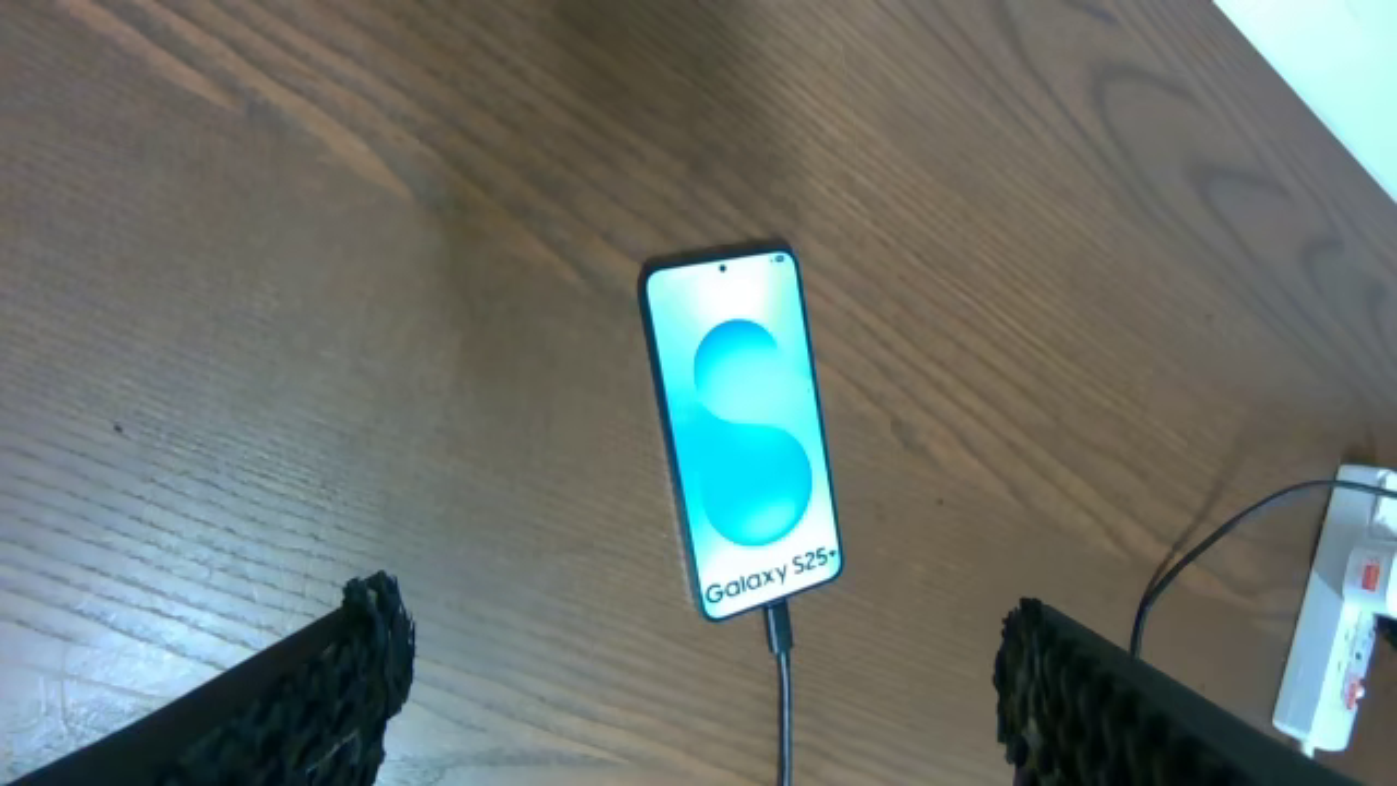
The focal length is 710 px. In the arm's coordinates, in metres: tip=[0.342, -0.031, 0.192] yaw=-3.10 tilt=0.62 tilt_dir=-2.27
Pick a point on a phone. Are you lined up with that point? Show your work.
Phone: at (721, 295)
Spot straight below the gripper: (479, 472)
Gap right in the image ≈ 0.098 m
Gap up in the image ≈ 0.073 m
Image right, in the arm's axes = (cos(yaw), sin(yaw)) = (cos(-3.10), sin(-3.10)) = (-0.999, -0.042)
Image up, in the arm's axes = (-sin(yaw), cos(yaw)) = (0.042, -0.999)
Move = gap right · image right + gap up · image up = 0.098 · (-0.999, -0.042) + 0.073 · (0.042, -0.999) = (-0.095, -0.077) m
Goal = tip + move = (0.342, -0.031) + (-0.095, -0.077) = (0.247, -0.108) m
Distance to move = √((-0.095)² + (-0.077)²) = 0.122 m
Lined up (within 0.02 m)? 0.122 ≥ 0.02, so no
